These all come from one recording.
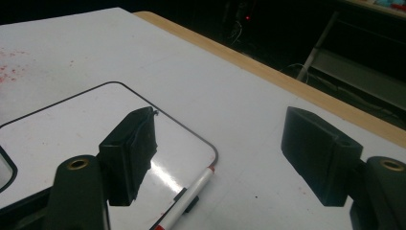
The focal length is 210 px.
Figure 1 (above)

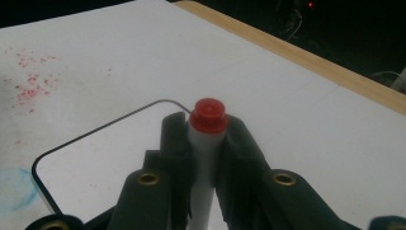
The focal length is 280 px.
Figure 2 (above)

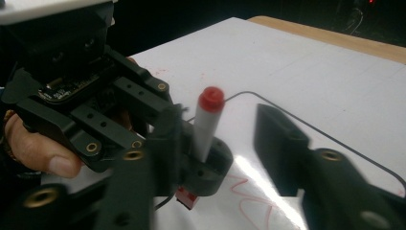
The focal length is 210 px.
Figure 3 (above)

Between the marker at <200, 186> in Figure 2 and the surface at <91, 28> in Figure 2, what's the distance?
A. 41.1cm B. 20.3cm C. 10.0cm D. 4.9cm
A

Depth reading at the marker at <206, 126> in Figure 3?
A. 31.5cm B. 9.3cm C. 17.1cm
B

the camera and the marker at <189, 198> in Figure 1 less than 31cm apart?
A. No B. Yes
B

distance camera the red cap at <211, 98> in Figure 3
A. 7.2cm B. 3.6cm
A

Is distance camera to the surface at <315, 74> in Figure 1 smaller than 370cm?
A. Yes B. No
A

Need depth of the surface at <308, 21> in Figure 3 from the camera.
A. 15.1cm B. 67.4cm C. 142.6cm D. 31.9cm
C

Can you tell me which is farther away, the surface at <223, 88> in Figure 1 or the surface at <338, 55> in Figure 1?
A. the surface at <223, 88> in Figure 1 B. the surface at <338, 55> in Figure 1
B

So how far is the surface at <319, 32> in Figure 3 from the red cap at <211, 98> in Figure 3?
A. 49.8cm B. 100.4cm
A

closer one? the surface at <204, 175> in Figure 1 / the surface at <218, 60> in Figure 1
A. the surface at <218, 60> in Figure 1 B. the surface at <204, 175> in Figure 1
B

